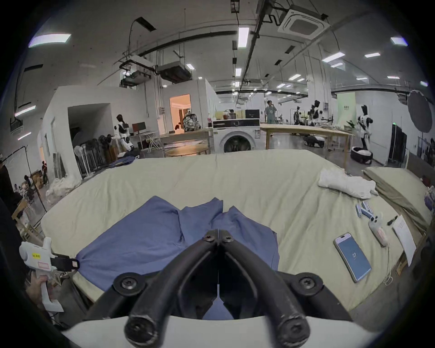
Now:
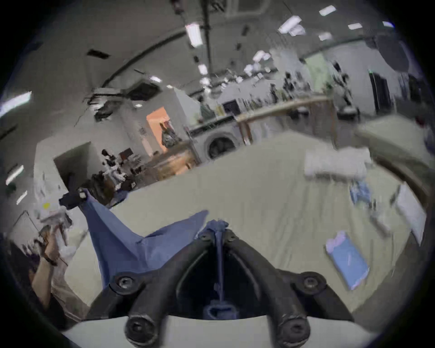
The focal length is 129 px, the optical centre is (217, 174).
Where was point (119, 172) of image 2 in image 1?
[127, 141]
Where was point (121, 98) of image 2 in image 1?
[152, 73]
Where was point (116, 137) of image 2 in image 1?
[134, 107]
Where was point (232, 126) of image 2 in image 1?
[254, 130]
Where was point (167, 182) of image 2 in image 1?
[180, 160]
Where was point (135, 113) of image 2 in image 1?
[160, 91]
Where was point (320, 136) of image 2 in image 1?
hidden
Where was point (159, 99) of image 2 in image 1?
[187, 87]
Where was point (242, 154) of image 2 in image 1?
[262, 155]
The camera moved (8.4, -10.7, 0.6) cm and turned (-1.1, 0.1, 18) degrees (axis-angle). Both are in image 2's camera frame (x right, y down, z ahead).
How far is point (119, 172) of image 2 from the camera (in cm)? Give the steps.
Same point in image 1: (127, 141)
Lens distortion: too large to triangulate
Depth: about 331.8 cm
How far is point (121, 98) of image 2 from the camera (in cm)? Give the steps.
Same point in image 1: (152, 73)
Lens distortion: too large to triangulate
Depth: about 442.0 cm
